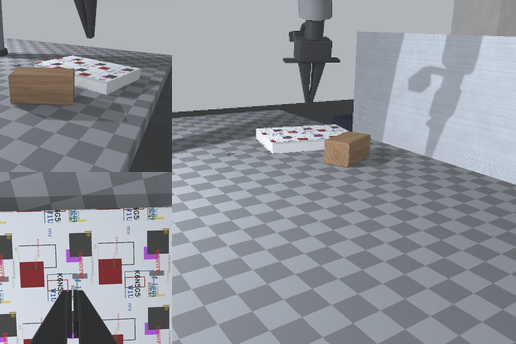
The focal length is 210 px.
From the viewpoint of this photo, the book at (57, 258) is 0.20 metres away.
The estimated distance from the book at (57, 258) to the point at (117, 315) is 0.08 metres.
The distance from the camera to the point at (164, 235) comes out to 0.21 metres.
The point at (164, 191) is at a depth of 0.24 metres.
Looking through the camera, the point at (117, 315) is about 0.21 metres away.
